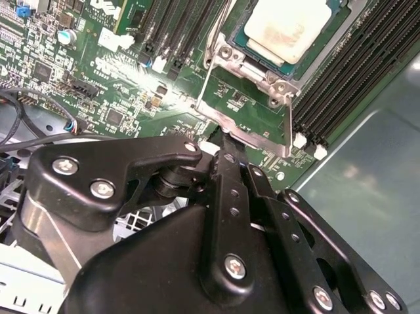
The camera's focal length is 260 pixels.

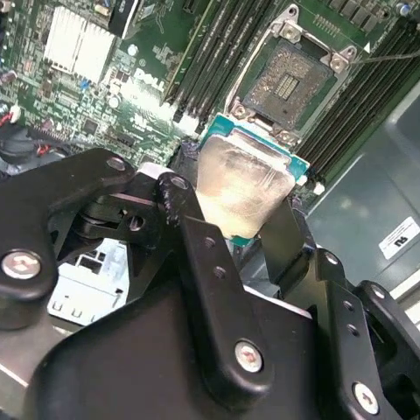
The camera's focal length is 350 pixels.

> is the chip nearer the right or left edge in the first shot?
left
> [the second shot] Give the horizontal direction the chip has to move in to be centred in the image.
left
